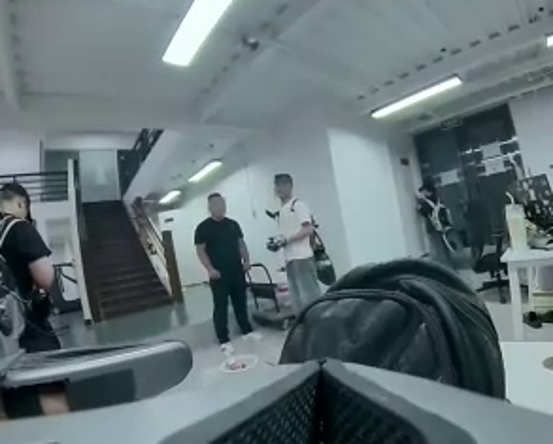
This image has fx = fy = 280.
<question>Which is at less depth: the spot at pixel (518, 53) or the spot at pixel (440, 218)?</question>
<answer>spot at pixel (518, 53)</answer>
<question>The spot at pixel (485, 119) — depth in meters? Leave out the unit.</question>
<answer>3.54</answer>
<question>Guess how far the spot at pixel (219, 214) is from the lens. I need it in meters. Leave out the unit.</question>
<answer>3.07</answer>
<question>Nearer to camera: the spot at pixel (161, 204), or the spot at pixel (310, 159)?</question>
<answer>spot at pixel (310, 159)</answer>
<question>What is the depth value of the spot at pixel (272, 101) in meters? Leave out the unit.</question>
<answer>3.55</answer>
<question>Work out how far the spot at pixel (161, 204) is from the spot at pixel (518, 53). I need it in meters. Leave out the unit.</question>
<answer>6.34</answer>
